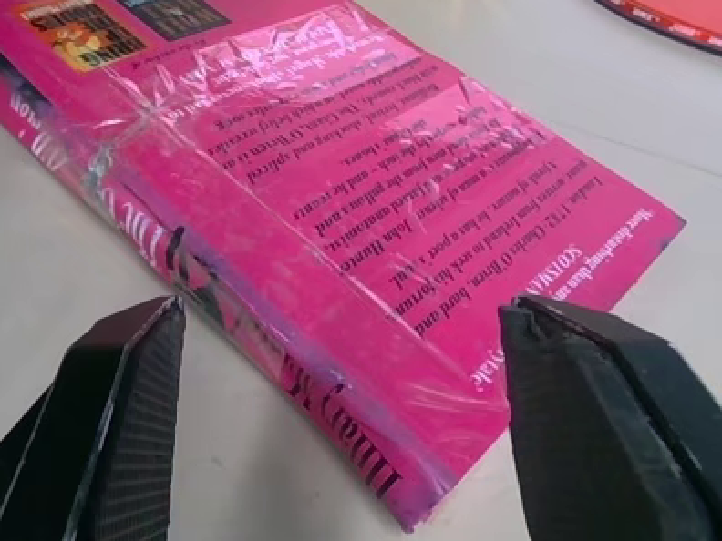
### Depth reading at the spot at pixel (513,4)? Measure in cm.
38.4cm.

### Camera-wise, the spot at pixel (64,193) or the spot at pixel (387,379), which is closer?
The spot at pixel (387,379).

### What depth does the camera see the spot at pixel (97,126) at? Measure in cm.
19.6cm.

### Tell me whether the spot at pixel (387,6) is closer to the camera than the spot at pixel (121,192). Answer yes or no.
No.

